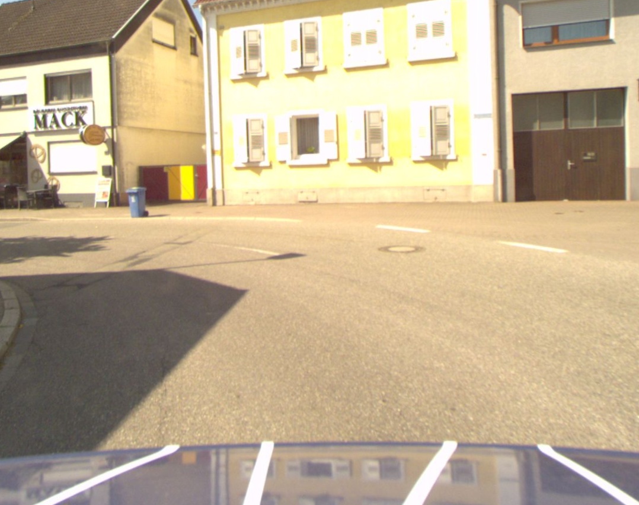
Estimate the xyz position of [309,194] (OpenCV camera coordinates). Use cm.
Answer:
(-42, -199, 1811)

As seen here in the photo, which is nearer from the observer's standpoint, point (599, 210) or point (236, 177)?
point (599, 210)

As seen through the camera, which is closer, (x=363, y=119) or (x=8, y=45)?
(x=363, y=119)

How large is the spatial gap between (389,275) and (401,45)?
11.1m

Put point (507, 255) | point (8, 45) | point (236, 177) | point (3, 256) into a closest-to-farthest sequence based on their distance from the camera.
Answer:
1. point (507, 255)
2. point (3, 256)
3. point (236, 177)
4. point (8, 45)

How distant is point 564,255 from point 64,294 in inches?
300

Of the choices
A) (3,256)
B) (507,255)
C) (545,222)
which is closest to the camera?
(507,255)

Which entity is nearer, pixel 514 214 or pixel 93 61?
pixel 514 214

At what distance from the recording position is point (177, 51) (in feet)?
76.6

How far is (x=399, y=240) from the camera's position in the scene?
35.8 ft

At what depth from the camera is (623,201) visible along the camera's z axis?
16026 mm

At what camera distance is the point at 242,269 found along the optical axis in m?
8.67

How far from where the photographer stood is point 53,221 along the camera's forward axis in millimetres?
17117

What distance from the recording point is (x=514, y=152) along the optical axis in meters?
16.4

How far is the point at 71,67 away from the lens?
776 inches

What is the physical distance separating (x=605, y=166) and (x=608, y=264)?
8907mm

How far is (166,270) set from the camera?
882cm

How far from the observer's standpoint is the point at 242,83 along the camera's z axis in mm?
18166

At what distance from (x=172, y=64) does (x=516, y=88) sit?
14.9 metres

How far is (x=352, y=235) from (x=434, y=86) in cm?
731

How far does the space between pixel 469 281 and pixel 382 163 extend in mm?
10342

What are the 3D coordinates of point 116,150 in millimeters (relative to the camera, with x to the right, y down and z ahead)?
(-7933, -3942, 19881)

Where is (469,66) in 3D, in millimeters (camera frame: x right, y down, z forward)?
(4414, -5620, 16049)
